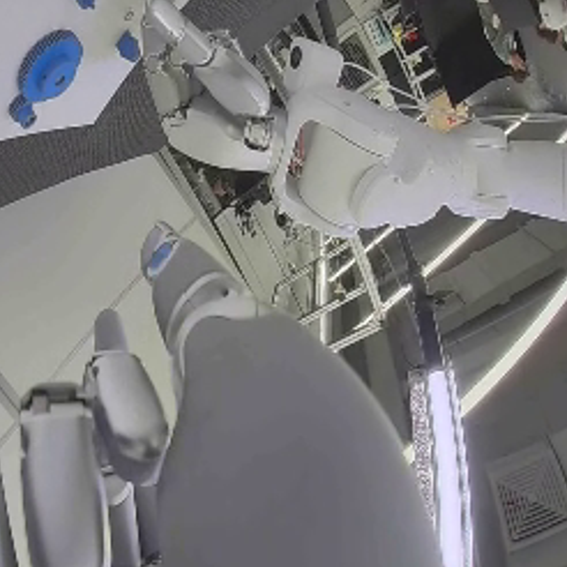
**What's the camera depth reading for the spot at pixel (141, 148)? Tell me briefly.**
I'd estimate 67.1 cm.

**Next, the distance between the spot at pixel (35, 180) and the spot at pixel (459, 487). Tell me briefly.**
I'd say 88.8 cm.

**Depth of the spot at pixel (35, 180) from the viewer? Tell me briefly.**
That's 35.9 cm.

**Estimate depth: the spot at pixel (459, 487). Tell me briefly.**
Close to 56.1 cm.

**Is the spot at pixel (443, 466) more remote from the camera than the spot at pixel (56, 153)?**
yep

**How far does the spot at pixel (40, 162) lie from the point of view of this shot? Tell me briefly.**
Approximately 33.6 cm.

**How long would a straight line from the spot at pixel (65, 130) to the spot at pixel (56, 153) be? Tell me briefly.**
Somewhere around 4.4 cm.

